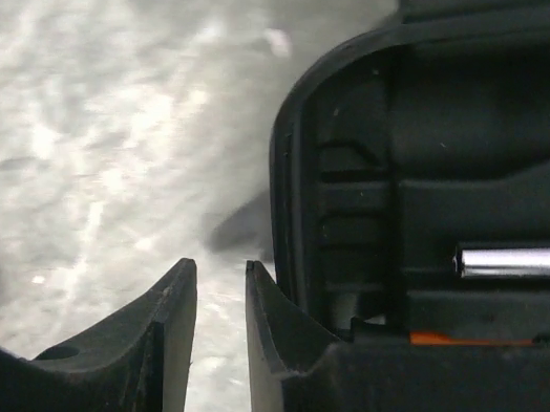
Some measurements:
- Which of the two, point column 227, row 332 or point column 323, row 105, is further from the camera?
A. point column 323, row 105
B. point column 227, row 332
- B
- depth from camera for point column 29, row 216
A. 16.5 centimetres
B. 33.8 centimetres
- A
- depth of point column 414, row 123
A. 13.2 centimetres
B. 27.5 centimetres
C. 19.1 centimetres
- A
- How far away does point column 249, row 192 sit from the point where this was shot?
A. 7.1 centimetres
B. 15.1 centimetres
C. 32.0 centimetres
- B
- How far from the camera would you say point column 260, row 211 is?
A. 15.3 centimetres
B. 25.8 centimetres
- A
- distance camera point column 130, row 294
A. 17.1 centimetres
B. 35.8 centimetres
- A
